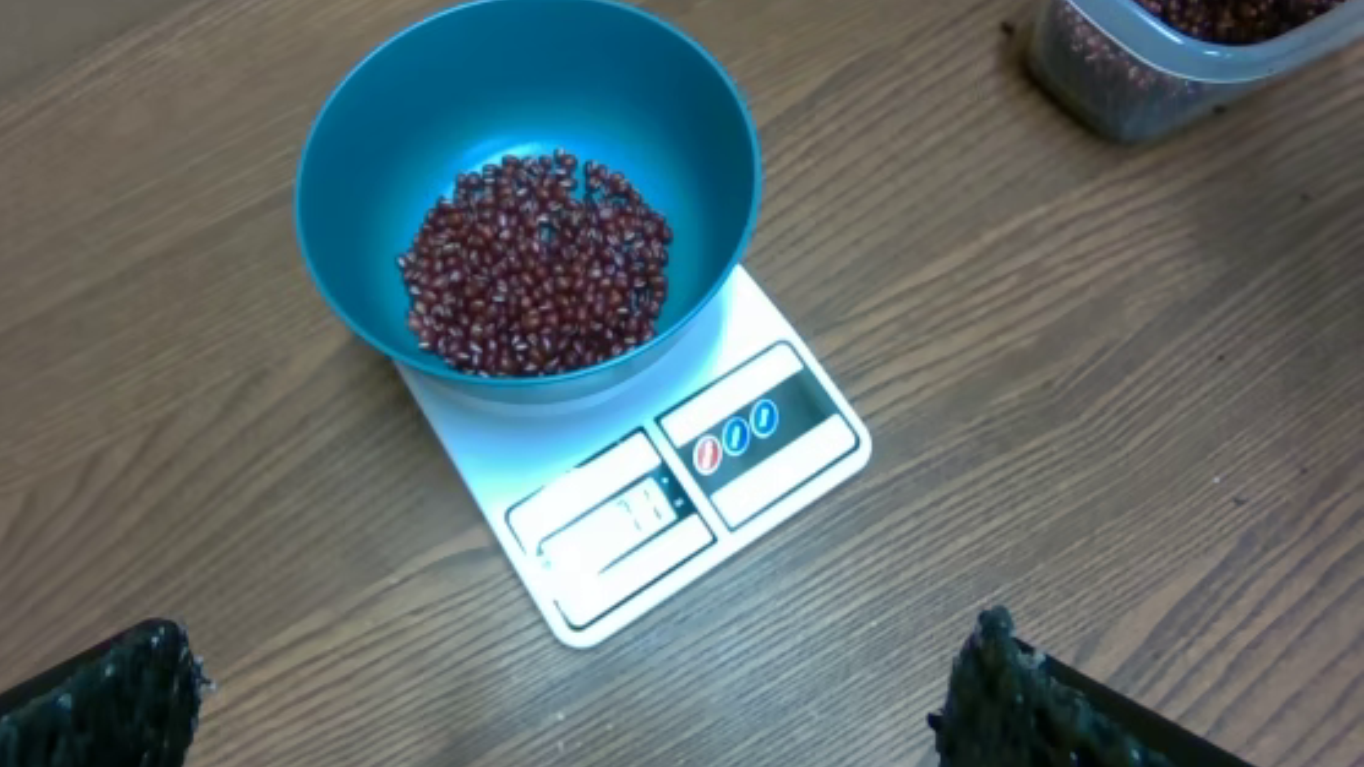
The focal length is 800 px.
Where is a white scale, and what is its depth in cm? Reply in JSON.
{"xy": [633, 481], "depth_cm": 32.5}
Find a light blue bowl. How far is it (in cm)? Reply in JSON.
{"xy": [527, 74], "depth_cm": 34.1}
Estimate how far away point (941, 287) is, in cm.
36.9
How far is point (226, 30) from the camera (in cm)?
46.3
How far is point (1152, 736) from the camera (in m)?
0.067
